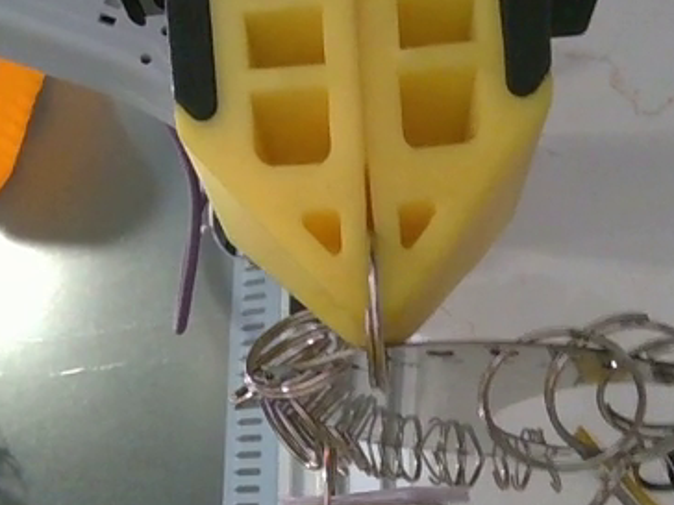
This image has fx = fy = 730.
distance from camera to the spot at pixel [578, 39]? Round it.
I'd say 48 cm.
Range to the spot at pixel [187, 402]? Round it.
Its depth is about 50 cm.
What's the depth of the spot at pixel [630, 123] in this frame? Round it.
I'd say 44 cm.
What's the z-distance of the spot at pixel [289, 28] from the camera? Round it.
10 cm or so.
how far away is the spot at pixel [630, 123] from the spot at pixel [247, 73]
Round it.
Around 40 cm, point to point.
Quick one: the spot at pixel [143, 393] nearer the lens than the spot at pixel [247, 73]?
No.
